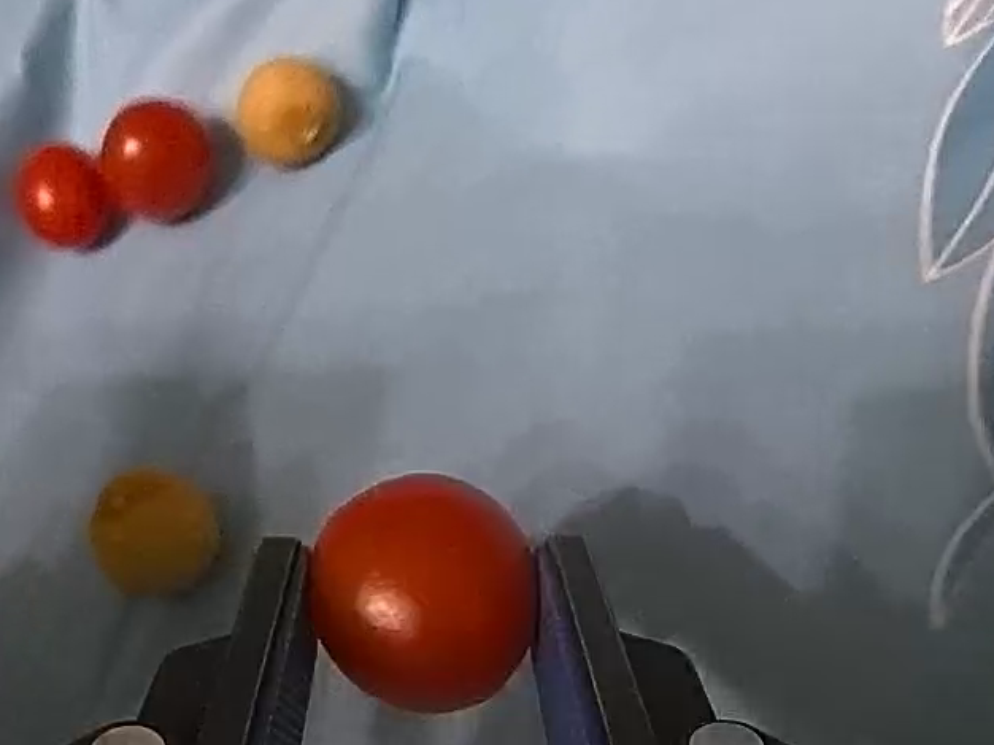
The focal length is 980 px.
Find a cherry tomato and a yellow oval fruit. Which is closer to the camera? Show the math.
Cherry tomato: at (62, 194), depth ≈ 24.1 cm
Yellow oval fruit: at (151, 531), depth ≈ 17.4 cm
Compare the depths: 17.4 < 24.1
Answer: yellow oval fruit
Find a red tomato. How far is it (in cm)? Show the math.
Location: (424, 574)
Opposite edges: (422, 474), (422, 712)
Span in pixels = 712 - 474 = 238 px
True span ≈ 2.8 cm
Distance = focal length · true span / span in pixels = 980 · 2.8 / 238 = 11.5 cm
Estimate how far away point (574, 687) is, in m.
0.088
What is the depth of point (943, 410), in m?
0.163
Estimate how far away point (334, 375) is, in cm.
20.9
